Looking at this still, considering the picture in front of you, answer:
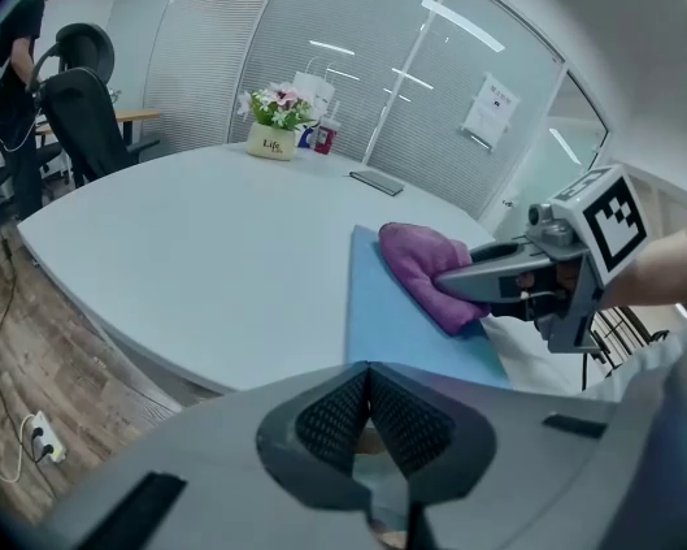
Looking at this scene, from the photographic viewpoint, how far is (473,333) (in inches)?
6.44

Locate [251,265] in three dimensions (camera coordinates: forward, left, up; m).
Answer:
(0.158, 0.077, 0.007)

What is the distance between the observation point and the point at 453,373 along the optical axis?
0.428ft

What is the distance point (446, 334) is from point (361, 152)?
142.3cm

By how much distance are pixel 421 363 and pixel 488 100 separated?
1726 millimetres

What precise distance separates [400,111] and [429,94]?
23.3cm

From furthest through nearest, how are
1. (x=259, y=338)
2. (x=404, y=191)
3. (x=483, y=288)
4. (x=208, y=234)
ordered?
(x=404, y=191), (x=208, y=234), (x=483, y=288), (x=259, y=338)

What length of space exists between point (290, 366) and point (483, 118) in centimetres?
173.0

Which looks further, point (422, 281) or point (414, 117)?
point (414, 117)

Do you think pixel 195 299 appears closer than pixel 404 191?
Yes

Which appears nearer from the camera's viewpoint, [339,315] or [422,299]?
[339,315]

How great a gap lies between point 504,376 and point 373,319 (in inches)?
5.33

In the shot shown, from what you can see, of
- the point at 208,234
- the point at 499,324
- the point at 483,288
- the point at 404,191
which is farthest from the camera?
the point at 404,191

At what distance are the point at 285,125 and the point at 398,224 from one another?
406 millimetres

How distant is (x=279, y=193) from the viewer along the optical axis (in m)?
0.29

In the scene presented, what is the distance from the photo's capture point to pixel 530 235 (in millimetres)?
144

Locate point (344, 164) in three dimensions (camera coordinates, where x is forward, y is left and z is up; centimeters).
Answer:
(68.7, 0.2, 42.2)

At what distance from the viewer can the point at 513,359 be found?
158 mm

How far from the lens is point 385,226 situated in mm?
218

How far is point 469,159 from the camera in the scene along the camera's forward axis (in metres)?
1.13

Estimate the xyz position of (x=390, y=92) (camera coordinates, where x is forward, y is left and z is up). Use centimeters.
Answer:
(96.3, -27.6, 119.2)

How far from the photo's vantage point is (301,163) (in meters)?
0.50

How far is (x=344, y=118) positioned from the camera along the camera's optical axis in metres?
1.11
